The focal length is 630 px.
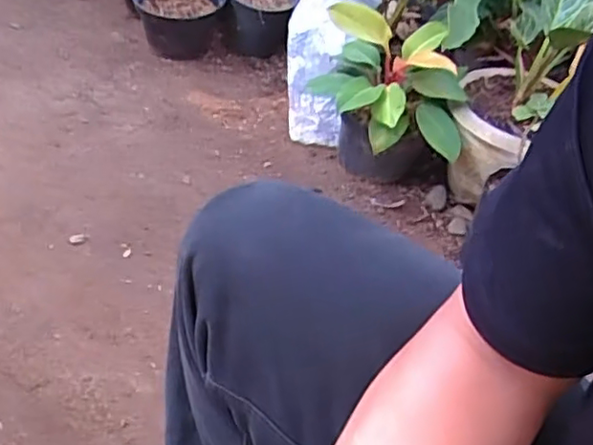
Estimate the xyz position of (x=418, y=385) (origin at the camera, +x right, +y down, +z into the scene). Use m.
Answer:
(0.066, 0.089, 0.356)

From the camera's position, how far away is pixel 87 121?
106.5cm

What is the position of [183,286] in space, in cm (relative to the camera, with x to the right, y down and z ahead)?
(-8.0, 4.5, 43.8)

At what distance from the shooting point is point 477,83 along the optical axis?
102.0 cm

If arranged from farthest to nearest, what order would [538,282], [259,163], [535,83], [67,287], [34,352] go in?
[259,163] > [535,83] > [67,287] > [34,352] > [538,282]

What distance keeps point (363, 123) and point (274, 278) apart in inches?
23.74

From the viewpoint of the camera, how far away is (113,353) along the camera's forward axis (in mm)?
796

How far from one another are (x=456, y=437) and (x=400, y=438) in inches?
1.15

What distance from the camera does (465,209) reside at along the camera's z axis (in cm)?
102.6

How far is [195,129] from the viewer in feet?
3.56

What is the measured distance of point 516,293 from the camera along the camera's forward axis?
321 mm

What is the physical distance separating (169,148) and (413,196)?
1.341 ft

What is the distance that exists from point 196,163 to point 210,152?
0.121 ft

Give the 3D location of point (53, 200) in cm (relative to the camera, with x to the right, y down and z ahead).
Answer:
(-37.3, -3.4, 94.1)

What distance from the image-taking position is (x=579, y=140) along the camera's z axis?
275 mm

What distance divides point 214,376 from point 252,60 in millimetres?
898

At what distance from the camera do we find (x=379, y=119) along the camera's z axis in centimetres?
91.4

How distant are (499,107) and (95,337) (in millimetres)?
673

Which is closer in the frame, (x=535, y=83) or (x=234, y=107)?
(x=535, y=83)

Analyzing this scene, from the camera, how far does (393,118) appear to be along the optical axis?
911 mm

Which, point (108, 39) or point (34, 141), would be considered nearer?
point (34, 141)

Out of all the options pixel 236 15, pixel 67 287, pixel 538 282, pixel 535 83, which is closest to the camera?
pixel 538 282

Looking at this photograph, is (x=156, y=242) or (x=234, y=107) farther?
(x=234, y=107)
